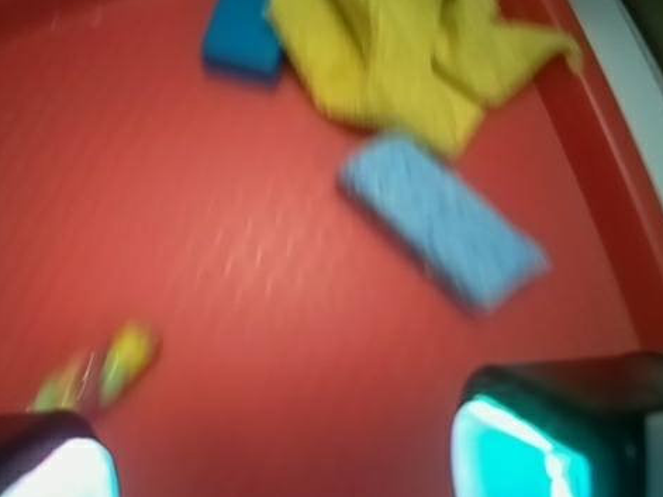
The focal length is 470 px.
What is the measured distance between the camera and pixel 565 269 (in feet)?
0.607

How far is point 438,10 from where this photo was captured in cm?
17.6

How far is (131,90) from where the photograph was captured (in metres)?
0.185

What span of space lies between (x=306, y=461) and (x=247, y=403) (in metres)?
0.030

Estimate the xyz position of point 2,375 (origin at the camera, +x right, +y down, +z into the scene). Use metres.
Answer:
(-0.127, 0.049, 0.162)

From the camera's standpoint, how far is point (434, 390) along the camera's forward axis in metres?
0.174

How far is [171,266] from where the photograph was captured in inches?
6.85

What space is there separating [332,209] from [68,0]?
0.472 ft

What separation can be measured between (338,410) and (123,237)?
0.348 feet

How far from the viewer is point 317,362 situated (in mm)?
172

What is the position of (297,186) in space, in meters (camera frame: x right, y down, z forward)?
(-0.013, -0.024, 0.183)

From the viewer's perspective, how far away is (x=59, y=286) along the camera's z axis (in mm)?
170

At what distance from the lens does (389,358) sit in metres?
0.174

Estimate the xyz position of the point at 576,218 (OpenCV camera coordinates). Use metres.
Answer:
(0.097, -0.012, 0.189)

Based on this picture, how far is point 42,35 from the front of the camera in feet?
0.610

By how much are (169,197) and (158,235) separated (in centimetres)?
1.6

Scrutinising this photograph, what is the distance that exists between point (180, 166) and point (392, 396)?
12.0cm

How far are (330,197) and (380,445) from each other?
95 millimetres
